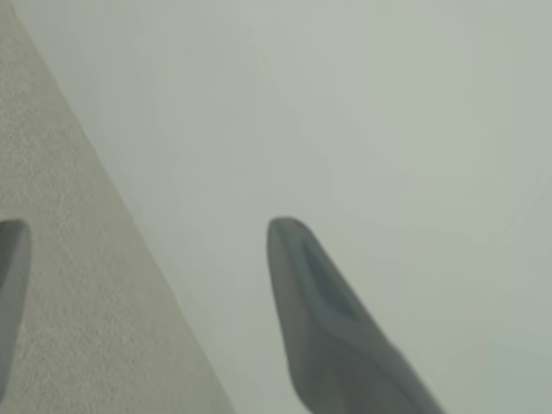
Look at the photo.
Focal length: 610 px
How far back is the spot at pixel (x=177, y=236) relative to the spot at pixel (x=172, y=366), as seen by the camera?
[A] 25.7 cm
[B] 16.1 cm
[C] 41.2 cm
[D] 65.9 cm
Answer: [A]
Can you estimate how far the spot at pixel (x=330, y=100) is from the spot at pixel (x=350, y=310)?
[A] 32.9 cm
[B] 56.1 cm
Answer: [B]
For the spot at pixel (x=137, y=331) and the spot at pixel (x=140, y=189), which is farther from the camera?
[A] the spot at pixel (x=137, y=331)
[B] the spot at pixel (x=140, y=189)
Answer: [B]
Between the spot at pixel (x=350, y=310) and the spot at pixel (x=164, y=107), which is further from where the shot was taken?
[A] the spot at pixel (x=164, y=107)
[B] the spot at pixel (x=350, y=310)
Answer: [A]
